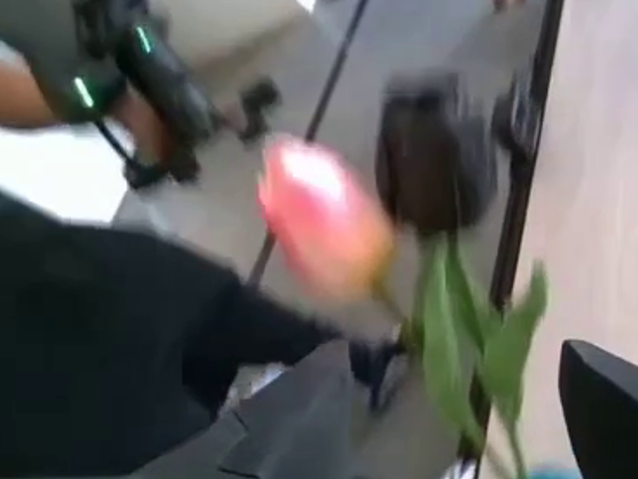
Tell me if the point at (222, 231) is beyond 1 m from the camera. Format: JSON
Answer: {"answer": true}
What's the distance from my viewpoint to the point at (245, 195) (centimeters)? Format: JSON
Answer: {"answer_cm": 273}
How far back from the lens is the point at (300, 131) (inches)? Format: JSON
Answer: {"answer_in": 105}
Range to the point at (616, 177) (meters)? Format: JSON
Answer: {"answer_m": 0.46}
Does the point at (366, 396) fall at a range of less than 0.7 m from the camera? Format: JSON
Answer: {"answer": false}
